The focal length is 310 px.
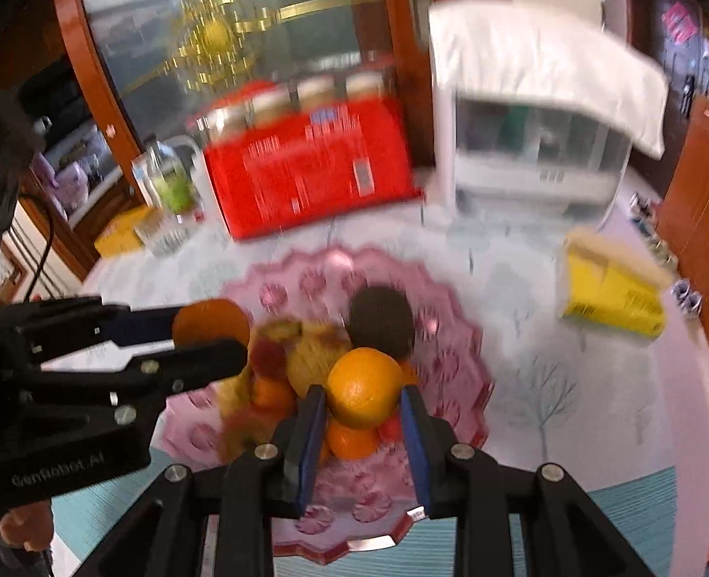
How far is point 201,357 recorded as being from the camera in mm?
110

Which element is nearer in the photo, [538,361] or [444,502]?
[444,502]

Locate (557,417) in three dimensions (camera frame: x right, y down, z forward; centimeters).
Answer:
(18.6, 11.4, 21.5)

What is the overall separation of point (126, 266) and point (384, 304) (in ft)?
1.90

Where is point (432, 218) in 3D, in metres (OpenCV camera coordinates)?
(0.109, -0.100, 0.415)

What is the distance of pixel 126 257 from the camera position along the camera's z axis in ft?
1.75

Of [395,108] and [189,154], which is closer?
[395,108]

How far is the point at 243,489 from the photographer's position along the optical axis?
2.29 inches

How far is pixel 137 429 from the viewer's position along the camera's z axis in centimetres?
5.9

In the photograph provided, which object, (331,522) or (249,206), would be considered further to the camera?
(249,206)

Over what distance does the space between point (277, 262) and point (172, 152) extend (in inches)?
16.60

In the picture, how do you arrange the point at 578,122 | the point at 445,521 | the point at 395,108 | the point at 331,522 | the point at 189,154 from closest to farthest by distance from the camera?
1. the point at 331,522
2. the point at 445,521
3. the point at 578,122
4. the point at 395,108
5. the point at 189,154

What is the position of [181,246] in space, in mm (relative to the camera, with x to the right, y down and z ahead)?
(-321, -84, 498)

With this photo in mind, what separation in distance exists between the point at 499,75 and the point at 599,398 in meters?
0.32

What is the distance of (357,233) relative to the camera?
0.42 meters

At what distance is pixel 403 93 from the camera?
0.42 m

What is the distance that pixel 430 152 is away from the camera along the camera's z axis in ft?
1.60

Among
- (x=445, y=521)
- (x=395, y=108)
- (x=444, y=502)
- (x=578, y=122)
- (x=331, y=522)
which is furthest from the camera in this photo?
(x=395, y=108)

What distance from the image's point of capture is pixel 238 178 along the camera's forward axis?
0.39 metres

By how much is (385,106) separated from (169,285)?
1.386 feet

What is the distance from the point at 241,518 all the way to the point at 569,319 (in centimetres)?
34.4

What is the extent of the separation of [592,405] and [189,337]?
0.33 meters

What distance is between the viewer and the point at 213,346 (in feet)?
0.38
